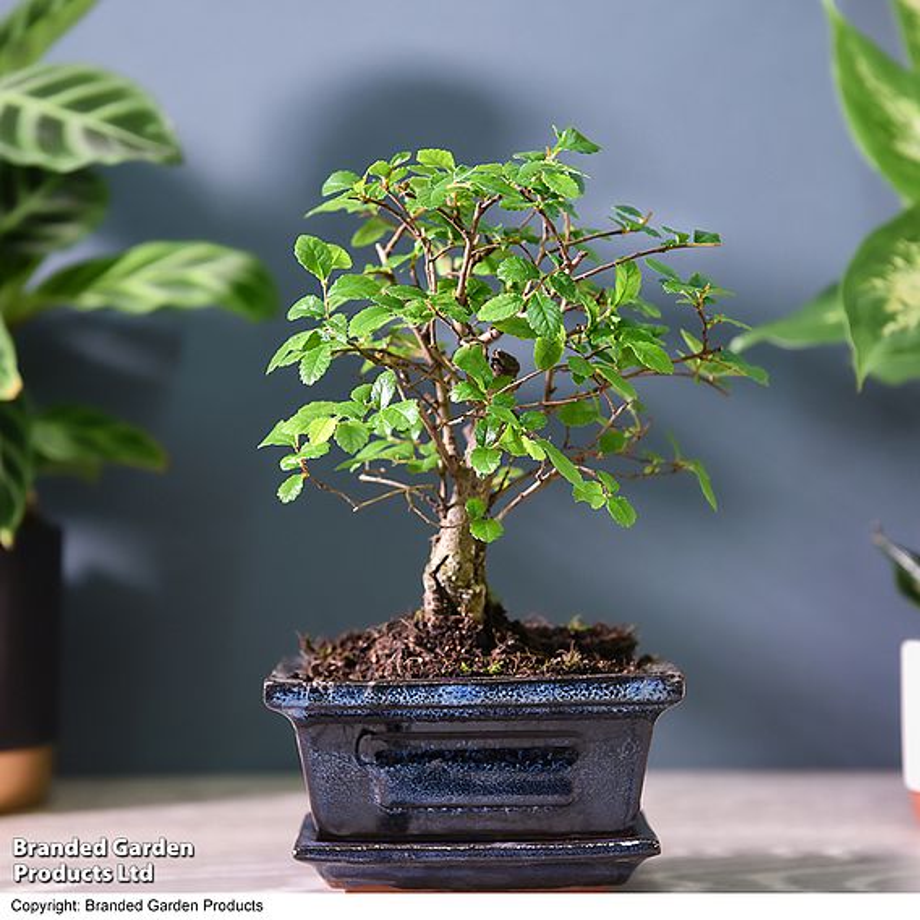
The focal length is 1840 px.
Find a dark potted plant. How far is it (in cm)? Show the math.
Location: (464, 459)
Edge pixels: (464, 886), (509, 161)
Size in the image = sqrt((509 - 464)^2 + (886 - 161)^2) = 726 px
Real size: about 26.1 cm
Distance = focal length * real size / size in the image = 1840 * 26.1 / 726 = 66.1 cm
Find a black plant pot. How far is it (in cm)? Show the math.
Location: (475, 778)
Edge pixels: (306, 781), (643, 775)
Size in the image = sqrt((643 - 306)^2 + (781 - 775)^2) = 337 px
Real size: about 12.1 cm
Distance = focal length * real size / size in the image = 1840 * 12.1 / 337 = 66.1 cm
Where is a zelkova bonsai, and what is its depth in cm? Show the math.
Location: (486, 357)
Edge pixels: (355, 672), (574, 133)
Size in the image = sqrt((574 - 355)^2 + (672 - 133)^2) = 582 px
Real size: about 21.4 cm
Distance = focal length * real size / size in the image = 1840 * 21.4 / 582 = 67.7 cm
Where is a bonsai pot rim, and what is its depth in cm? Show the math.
Location: (475, 694)
Edge pixels: (264, 697), (682, 690)
Size in the image = sqrt((682 - 264)^2 + (697 - 690)^2) = 418 px
Real size: about 14.8 cm
Distance = focal length * real size / size in the image = 1840 * 14.8 / 418 = 65.1 cm
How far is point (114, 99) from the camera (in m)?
0.824
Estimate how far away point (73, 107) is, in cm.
81.7
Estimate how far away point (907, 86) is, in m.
0.808
